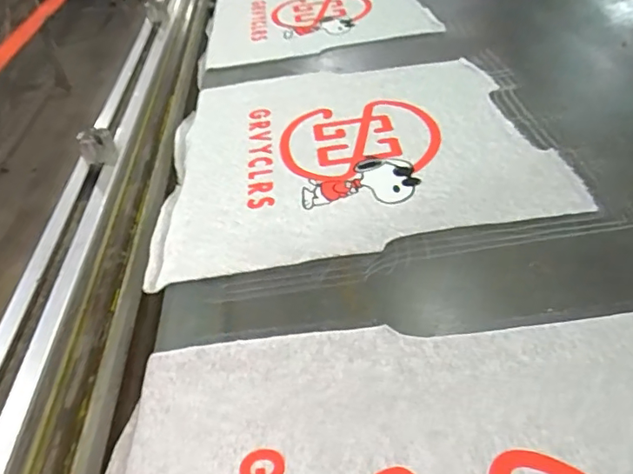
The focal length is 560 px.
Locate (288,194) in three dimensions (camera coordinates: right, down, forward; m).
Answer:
(-0.030, -0.045, 0.581)

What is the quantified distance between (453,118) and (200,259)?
1.148 ft

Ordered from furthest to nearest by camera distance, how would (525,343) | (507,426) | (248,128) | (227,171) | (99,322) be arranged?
(248,128), (227,171), (99,322), (525,343), (507,426)

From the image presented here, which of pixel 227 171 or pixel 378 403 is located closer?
pixel 378 403

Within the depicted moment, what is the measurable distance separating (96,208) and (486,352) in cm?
40.3

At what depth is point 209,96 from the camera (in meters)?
0.801

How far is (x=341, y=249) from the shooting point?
504 millimetres

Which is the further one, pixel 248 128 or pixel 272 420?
pixel 248 128

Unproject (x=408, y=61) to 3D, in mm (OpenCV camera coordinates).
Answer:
(139, -266, 843)

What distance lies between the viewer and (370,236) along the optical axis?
20.26 inches

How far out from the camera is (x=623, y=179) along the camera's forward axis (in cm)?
54.0

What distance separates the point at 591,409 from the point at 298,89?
1.809 feet

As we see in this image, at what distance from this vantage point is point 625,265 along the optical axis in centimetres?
44.6

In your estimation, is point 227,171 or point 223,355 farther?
point 227,171

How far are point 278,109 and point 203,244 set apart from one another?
10.50 inches

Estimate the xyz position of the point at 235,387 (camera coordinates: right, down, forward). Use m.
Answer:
(-0.059, 0.109, 0.404)

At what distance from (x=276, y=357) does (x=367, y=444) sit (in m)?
0.097

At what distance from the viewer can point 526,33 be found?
0.807 m

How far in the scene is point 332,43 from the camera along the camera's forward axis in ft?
2.957

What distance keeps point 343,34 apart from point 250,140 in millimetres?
342

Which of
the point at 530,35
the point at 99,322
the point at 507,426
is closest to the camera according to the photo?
the point at 507,426

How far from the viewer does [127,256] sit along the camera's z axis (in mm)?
536

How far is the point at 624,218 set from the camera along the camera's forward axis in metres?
0.488
